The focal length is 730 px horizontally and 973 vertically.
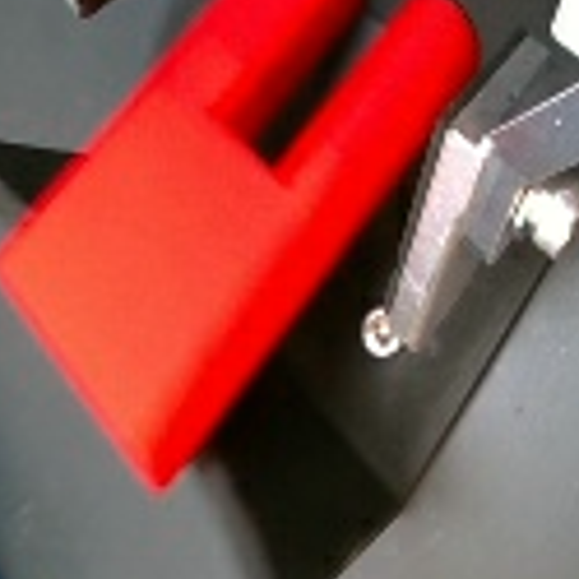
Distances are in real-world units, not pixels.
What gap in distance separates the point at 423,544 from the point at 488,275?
5.6 cm

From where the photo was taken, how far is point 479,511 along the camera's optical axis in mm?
188

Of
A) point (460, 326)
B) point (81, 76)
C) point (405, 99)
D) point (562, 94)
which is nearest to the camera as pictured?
point (562, 94)

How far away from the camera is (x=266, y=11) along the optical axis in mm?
166

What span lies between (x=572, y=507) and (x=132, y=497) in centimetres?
13.1

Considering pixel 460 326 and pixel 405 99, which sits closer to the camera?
pixel 405 99

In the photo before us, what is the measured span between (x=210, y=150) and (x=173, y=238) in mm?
18

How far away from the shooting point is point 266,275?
0.145m

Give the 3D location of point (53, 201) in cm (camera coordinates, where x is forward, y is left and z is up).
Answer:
(15.2, 5.1, 1.4)

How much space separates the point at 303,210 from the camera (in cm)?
14.9

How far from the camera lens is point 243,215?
149mm

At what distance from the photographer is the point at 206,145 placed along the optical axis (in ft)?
0.509

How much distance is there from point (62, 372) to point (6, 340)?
0.095 ft

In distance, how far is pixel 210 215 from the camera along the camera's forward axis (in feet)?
0.490

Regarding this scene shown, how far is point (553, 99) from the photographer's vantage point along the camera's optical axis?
0.336 ft

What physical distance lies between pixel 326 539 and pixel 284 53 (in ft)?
0.268

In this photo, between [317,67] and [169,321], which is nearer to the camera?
[169,321]

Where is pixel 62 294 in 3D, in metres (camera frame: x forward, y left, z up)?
(0.144, 0.046, -0.001)

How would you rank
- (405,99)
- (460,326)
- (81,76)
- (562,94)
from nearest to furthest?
(562,94), (405,99), (460,326), (81,76)

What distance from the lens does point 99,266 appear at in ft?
0.479

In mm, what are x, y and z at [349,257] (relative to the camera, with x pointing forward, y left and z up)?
(193, -15, 6)

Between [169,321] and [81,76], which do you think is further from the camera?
[81,76]
